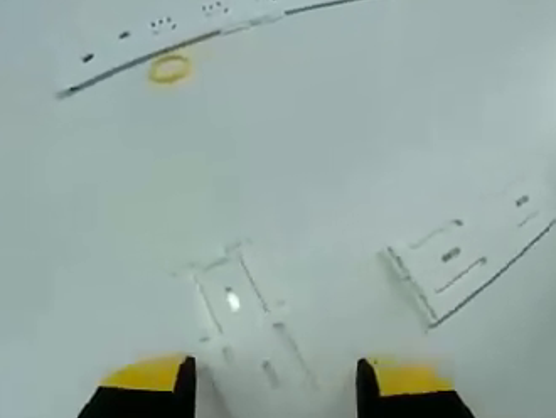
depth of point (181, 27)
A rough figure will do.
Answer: Maybe 22 cm.
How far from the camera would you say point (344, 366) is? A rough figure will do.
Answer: It's about 11 cm away.
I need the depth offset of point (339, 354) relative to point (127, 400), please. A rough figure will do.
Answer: Point (339, 354) is 3 cm farther back.
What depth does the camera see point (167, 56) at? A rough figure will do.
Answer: Depth: 20 cm.
